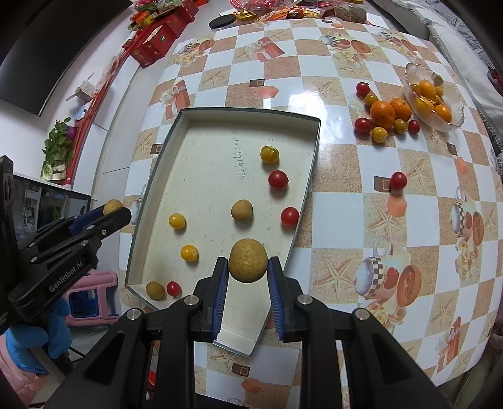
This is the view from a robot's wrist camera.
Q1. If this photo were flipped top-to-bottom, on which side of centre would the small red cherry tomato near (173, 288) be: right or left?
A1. left

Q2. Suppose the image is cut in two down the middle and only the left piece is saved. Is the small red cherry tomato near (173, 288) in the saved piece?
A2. yes

